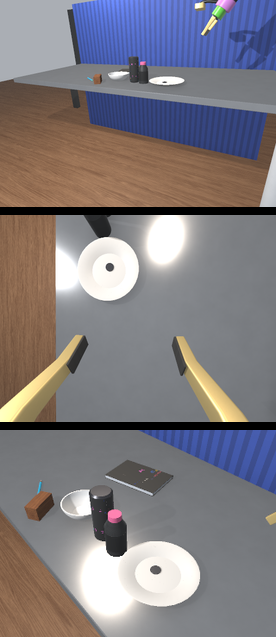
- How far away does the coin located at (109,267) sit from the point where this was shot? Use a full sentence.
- The camera's distance to the coin located at (109,267) comes out to 33.0 centimeters.
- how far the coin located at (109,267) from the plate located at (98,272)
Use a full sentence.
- The estimated distance from the plate located at (98,272) to the coin located at (109,267) is 3.8 centimeters.
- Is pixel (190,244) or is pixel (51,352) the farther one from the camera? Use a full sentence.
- Between pixel (190,244) and pixel (51,352), the object deeper in the scene is pixel (51,352).
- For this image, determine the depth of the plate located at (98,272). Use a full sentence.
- By my estimate, the plate located at (98,272) is 33.5 centimeters from the camera.
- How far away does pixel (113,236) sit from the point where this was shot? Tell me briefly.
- The distance between the lens and pixel (113,236) is 33.2 centimeters.
